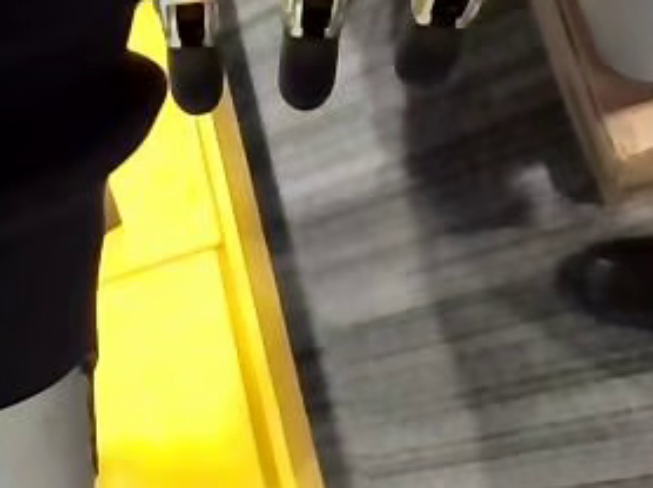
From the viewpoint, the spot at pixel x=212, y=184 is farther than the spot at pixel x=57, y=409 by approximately 39.6 cm.
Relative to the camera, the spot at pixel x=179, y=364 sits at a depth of 44.3 cm.
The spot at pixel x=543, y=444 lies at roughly 59.1 cm from the camera.
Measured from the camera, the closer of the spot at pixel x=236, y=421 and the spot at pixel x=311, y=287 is the spot at pixel x=236, y=421.
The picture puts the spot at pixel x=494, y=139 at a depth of 62.3 cm.
